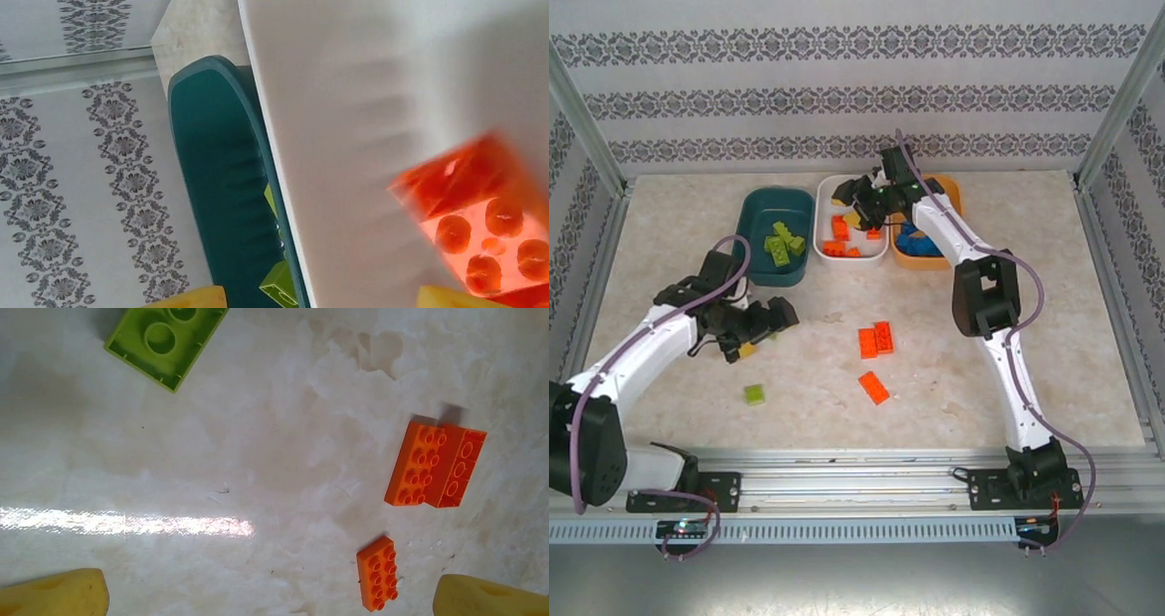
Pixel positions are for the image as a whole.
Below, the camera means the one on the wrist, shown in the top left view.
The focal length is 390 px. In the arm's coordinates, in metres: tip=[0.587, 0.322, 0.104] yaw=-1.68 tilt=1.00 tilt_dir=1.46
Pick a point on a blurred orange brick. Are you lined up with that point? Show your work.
Blurred orange brick: pixel (487, 232)
Spot straight below the gripper: (476, 226)
Offset right in the image ~ 0.002 m
Offset up in the image ~ -0.002 m
Image right, in the arm's axes = (cos(yaw), sin(yaw)) = (cos(-1.68), sin(-1.68)) = (-0.109, -0.994)
Image up, in the arm's axes = (-sin(yaw), cos(yaw)) = (0.994, -0.109)
Move = offset right * image right + offset up * image up = 0.002 * (-0.109, -0.994) + (-0.002) * (0.994, -0.109) = (-0.002, -0.002) m
Target = tip + move = (0.587, 0.322) + (-0.002, -0.002) = (0.585, 0.320) m
Distance to move = sqrt((-0.002)**2 + (-0.002)**2) = 0.003 m
Lined up (within 0.02 m)? 0.003 < 0.02, so yes
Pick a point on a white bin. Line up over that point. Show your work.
White bin: pixel (328, 64)
Spot straight below the gripper: (476, 226)
Offset right in the image ~ -0.064 m
Offset up in the image ~ 0.040 m
Image right, in the arm's axes = (cos(yaw), sin(yaw)) = (cos(-1.68), sin(-1.68)) = (-0.109, -0.994)
Image up, in the arm's axes = (-sin(yaw), cos(yaw)) = (0.994, -0.109)
Move = offset right * image right + offset up * image up = -0.064 * (-0.109, -0.994) + 0.040 * (0.994, -0.109) = (0.047, 0.059) m
Target = tip + move = (0.587, 0.322) + (0.047, 0.059) = (0.634, 0.381) m
Distance to move = sqrt(0.047**2 + 0.059**2) = 0.075 m
Lined up before moving (within 0.02 m)? 0.075 >= 0.02, so no
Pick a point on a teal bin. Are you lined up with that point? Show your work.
Teal bin: pixel (219, 173)
Spot straight below the gripper: (476, 226)
Offset right in the image ~ -0.201 m
Offset up in the image ~ -0.066 m (measured parallel to the ground, though from here the point appears above the landing spot)
Image right, in the arm's axes = (cos(yaw), sin(yaw)) = (cos(-1.68), sin(-1.68)) = (-0.109, -0.994)
Image up, in the arm's axes = (-sin(yaw), cos(yaw)) = (0.994, -0.109)
Move = offset right * image right + offset up * image up = -0.201 * (-0.109, -0.994) + (-0.066) * (0.994, -0.109) = (-0.044, 0.207) m
Target = tip + move = (0.587, 0.322) + (-0.044, 0.207) = (0.543, 0.529) m
Distance to move = sqrt((-0.044)**2 + 0.207**2) = 0.212 m
Lined up (within 0.02 m)? 0.212 >= 0.02, so no
